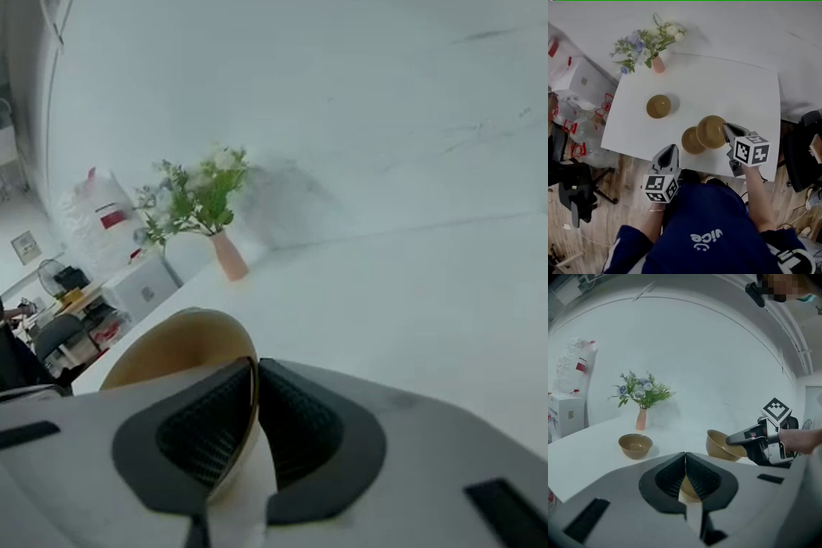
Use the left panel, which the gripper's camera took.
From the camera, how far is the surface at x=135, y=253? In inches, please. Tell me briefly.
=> 38.5 inches or so.
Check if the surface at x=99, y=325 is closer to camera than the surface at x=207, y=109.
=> No
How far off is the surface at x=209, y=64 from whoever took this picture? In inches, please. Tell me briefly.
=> It's roughly 14.3 inches from the lens.
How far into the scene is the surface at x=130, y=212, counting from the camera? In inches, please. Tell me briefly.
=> Maybe 37.2 inches.
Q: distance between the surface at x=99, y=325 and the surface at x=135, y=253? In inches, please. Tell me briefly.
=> Around 142.7 inches, point to point.
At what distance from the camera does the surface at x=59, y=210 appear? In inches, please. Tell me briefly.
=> The depth is 29.5 inches.
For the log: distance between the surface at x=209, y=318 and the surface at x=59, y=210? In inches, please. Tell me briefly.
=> About 47.3 inches.
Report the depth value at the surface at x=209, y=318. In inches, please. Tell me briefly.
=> It's roughly 5.4 inches from the lens.
